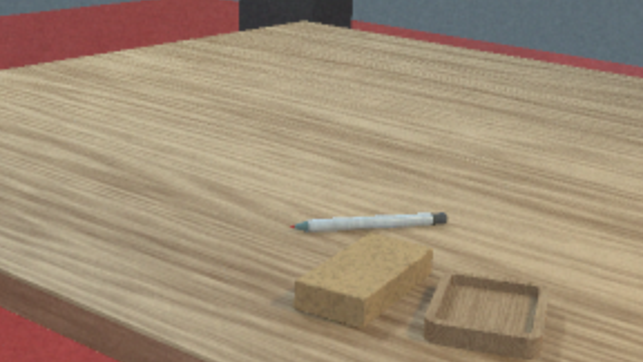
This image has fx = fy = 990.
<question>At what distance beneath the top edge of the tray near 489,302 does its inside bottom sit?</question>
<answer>8 mm</answer>
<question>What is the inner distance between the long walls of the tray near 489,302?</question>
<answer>60 mm</answer>
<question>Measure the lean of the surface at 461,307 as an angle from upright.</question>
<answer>90°</answer>
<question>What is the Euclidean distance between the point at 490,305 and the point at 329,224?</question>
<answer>172 mm</answer>
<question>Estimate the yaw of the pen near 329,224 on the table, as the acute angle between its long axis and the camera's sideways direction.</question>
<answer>15°</answer>
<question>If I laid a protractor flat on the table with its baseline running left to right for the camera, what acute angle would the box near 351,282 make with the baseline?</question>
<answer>60°</answer>
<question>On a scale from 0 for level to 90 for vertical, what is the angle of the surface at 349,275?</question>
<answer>0°</answer>
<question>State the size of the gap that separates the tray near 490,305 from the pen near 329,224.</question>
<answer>118 mm</answer>
